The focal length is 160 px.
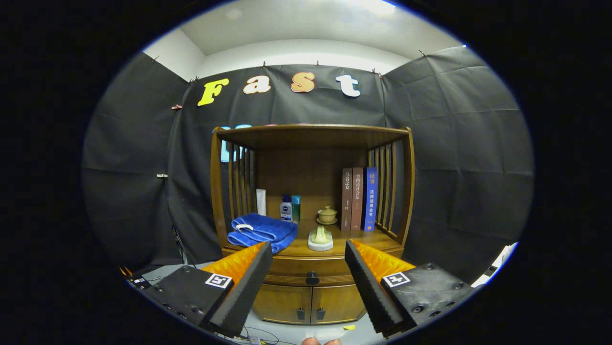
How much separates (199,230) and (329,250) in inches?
46.41

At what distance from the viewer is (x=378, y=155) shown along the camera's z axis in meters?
0.61

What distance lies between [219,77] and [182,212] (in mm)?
1517

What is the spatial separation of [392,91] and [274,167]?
137.3cm

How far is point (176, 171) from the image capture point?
923 millimetres

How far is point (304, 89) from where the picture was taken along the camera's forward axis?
1.15 meters

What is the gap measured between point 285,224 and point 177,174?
3.602 ft

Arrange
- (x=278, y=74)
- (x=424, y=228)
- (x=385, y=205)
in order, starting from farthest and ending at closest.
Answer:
(x=278, y=74)
(x=424, y=228)
(x=385, y=205)

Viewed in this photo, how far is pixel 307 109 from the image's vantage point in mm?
1127

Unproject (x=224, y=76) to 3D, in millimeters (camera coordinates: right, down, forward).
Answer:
(-879, -1204, 1077)

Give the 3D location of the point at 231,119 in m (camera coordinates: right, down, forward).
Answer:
(-0.617, -0.542, 1.047)

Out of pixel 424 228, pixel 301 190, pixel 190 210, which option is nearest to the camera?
pixel 301 190

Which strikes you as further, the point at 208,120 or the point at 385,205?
the point at 208,120

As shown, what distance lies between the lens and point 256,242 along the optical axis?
389 mm

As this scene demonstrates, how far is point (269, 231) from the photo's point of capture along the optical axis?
1.403 ft

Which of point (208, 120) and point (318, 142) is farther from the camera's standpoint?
point (208, 120)

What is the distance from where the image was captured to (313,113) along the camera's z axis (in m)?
1.13

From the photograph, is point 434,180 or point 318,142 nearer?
point 318,142

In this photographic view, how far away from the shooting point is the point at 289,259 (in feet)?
1.20

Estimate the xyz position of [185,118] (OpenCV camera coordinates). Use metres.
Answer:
(-1.105, -0.616, 0.961)

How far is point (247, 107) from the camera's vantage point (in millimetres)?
1082

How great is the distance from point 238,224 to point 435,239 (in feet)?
3.61

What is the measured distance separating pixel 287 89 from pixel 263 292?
5.002ft
